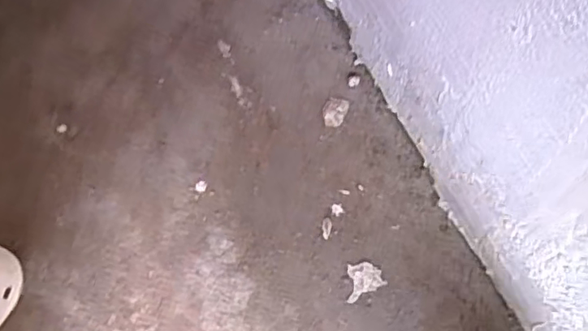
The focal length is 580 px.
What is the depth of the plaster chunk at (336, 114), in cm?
68.3
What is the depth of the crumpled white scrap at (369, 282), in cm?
58.9
